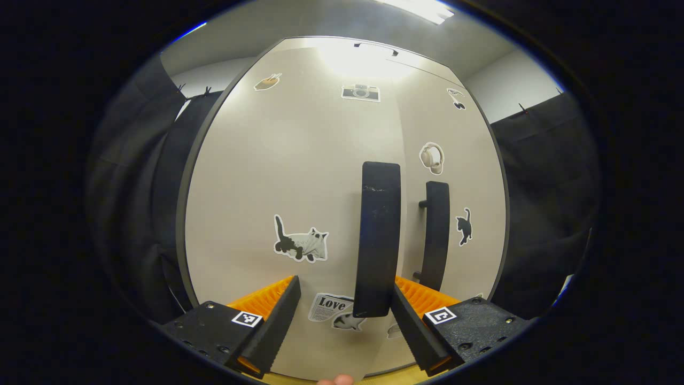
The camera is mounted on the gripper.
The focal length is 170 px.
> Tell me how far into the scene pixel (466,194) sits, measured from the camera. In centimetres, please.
19.0 cm
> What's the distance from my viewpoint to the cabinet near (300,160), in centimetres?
16.9 cm
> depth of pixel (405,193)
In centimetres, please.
17.7 cm
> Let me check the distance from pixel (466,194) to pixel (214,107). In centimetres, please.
39.3 cm
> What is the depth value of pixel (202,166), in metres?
0.154 m
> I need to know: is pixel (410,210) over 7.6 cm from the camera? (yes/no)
yes
